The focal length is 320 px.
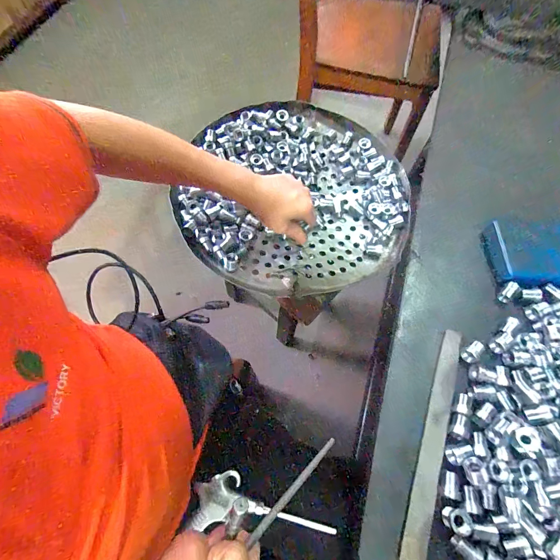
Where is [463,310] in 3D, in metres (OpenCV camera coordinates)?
(0.242, 0.040, 0.425)

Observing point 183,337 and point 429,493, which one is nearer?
point 429,493

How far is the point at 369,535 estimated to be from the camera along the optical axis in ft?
1.080

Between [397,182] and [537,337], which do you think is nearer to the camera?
[537,337]

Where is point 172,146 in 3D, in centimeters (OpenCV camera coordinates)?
(-11.6, -14.4, 34.8)

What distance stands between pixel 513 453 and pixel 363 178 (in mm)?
442

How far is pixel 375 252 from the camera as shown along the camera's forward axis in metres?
0.504

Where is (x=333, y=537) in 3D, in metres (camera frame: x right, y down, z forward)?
(0.056, 0.273, 0.341)

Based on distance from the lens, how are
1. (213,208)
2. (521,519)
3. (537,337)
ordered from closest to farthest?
(521,519) → (537,337) → (213,208)

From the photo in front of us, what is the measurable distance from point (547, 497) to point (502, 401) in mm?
89

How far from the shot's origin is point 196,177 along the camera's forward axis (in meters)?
0.386

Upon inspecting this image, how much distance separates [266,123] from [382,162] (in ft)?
0.717

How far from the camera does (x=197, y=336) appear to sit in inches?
17.82

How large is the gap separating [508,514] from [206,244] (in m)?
0.465

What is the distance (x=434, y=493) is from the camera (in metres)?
0.329

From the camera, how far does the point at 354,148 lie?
592 mm

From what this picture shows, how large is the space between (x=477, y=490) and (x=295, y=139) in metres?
0.570

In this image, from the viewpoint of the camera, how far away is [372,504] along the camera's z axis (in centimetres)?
34.6

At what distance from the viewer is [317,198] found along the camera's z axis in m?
0.547

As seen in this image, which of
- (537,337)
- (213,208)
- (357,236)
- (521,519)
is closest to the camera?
(521,519)

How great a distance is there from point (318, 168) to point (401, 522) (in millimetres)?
515

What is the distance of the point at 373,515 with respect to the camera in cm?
34.0
